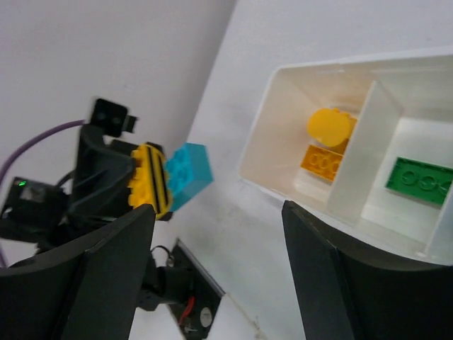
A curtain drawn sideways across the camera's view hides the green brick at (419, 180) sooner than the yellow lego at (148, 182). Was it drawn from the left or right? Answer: right
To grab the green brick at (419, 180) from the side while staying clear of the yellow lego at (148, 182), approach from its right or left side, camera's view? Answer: right
